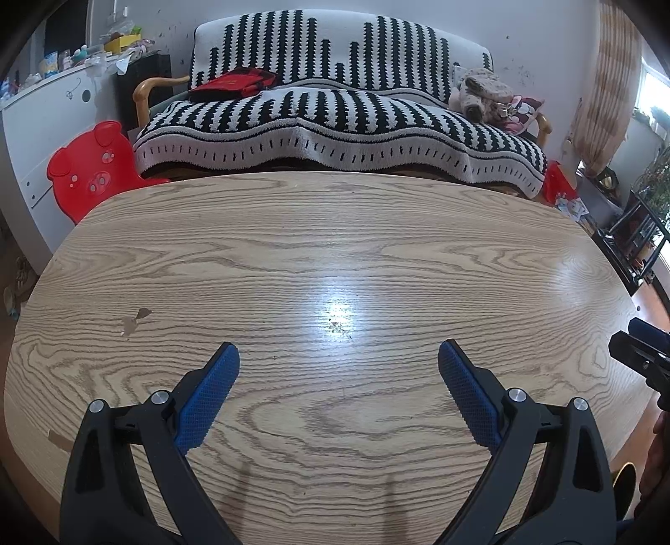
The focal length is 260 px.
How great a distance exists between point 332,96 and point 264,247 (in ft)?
2.519

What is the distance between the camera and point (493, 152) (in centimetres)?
73.4

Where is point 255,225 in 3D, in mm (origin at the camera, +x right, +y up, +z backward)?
(-100, 58, -309)

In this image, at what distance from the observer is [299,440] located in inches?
6.15

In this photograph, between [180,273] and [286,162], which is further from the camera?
[286,162]

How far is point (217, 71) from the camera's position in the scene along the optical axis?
33.39 inches

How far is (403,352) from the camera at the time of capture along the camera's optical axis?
210 mm

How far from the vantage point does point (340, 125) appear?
0.684 m

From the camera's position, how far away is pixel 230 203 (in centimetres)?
33.9

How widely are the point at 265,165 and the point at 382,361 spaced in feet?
2.347

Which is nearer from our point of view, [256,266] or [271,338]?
[271,338]

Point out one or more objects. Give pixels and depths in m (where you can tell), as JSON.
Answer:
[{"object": "sofa", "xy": [335, 113], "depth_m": 0.678}, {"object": "red bag", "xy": [234, 81], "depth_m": 0.750}, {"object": "desk", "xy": [335, 251], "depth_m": 0.288}, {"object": "red pig-shaped chair", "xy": [94, 167]}]

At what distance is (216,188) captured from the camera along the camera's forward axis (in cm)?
36.7

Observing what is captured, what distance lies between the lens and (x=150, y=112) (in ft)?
2.068

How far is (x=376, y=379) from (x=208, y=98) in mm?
1023

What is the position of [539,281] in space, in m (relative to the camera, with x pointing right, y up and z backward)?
(0.292, -0.014, -0.285)

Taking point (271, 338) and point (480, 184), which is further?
point (480, 184)

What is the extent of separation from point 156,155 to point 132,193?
1.413ft
